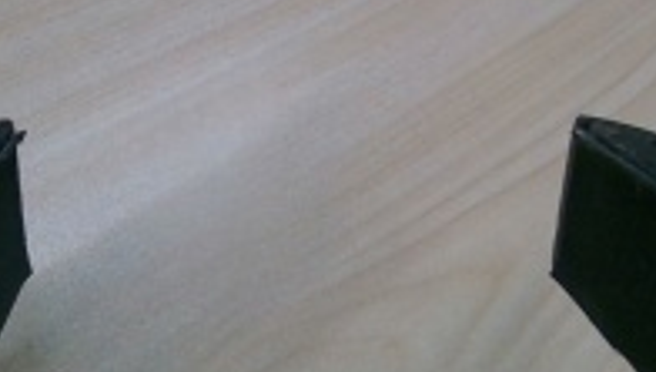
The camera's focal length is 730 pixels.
depth of the spot at (x=45, y=35) -> approx. 5.5 inches
How far from the camera would you say the spot at (x=85, y=266) is? -> approx. 5.0 inches
Of the spot at (x=403, y=58) and the spot at (x=108, y=139), which lies nearer to the camera? -> the spot at (x=108, y=139)
Need to know the nearer one: the spot at (x=112, y=263) or the spot at (x=547, y=259). -> the spot at (x=112, y=263)
Depth of the spot at (x=463, y=175) from the viewer? -> approx. 6.4 inches
Roughly how far is the spot at (x=463, y=175) from the spot at (x=108, y=139) in the actual scene? -> approx. 3.0 inches
